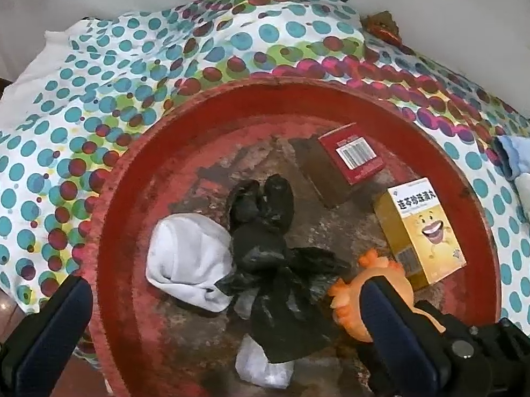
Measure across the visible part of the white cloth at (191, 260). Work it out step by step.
Real size ≈ 5.4 cm
Opposite edges: (185, 302), (198, 214)
Apparent size = √((198 − 185)² + (302 − 214)²) = 89 px
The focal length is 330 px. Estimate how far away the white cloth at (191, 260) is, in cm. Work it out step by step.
Distance = focal length × real size ÷ apparent size = 330 × 5.4 ÷ 89 = 20.0 cm
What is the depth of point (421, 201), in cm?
24.1
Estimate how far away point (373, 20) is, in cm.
40.0
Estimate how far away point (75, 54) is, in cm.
52.7
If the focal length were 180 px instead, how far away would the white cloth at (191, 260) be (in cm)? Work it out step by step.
Distance = focal length × real size ÷ apparent size = 180 × 5.4 ÷ 89 = 10.9 cm
